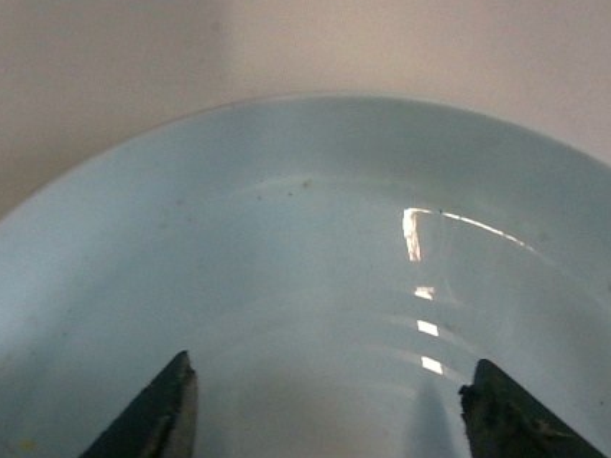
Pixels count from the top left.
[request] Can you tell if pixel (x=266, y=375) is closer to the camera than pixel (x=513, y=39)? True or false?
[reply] true
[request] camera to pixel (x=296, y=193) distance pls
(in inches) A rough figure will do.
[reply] 5
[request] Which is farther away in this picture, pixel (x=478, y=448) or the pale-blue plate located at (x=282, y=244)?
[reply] pale-blue plate located at (x=282, y=244)
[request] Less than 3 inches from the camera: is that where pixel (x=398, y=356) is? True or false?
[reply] false
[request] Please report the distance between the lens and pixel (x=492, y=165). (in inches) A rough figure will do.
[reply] 5
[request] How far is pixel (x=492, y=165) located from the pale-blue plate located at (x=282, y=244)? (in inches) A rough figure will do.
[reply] 2
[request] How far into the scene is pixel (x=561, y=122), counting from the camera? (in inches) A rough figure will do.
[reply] 6
